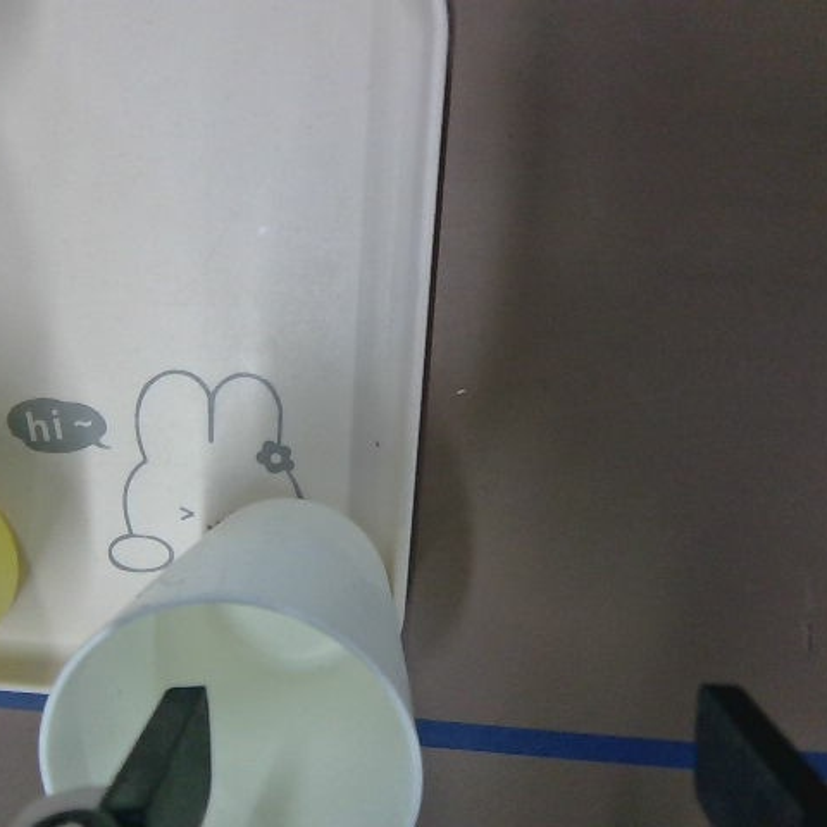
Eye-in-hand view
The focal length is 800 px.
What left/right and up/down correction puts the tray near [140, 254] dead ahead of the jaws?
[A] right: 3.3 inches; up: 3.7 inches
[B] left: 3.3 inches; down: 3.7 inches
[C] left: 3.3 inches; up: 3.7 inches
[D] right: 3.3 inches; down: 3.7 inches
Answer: [C]
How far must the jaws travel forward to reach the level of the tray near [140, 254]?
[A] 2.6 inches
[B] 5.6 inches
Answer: [A]
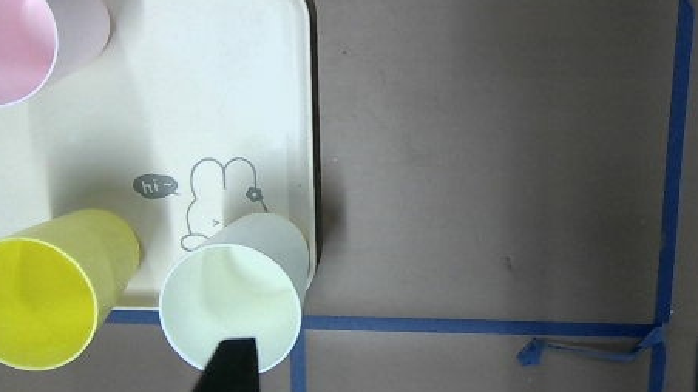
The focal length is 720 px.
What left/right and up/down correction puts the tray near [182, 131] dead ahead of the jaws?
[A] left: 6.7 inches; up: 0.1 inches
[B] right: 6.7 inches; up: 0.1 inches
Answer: [A]
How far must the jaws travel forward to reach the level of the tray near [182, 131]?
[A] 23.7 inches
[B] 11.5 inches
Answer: [B]
